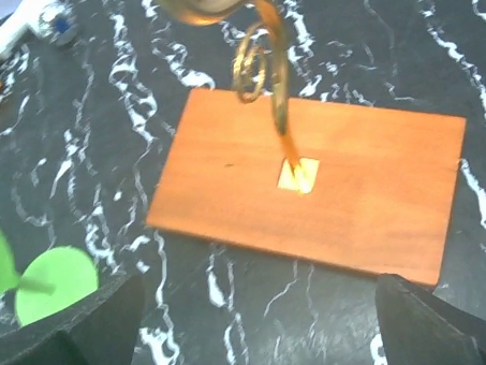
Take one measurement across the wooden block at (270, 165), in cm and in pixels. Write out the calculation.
Real size ≈ 20.9 cm
Edge pixels: (173, 145), (450, 202)
Size in pixels = √((450 − 173)² + (202 − 145)²) = 283 px
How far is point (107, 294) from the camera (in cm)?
12.0
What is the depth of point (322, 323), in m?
0.320
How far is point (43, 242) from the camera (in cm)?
39.3
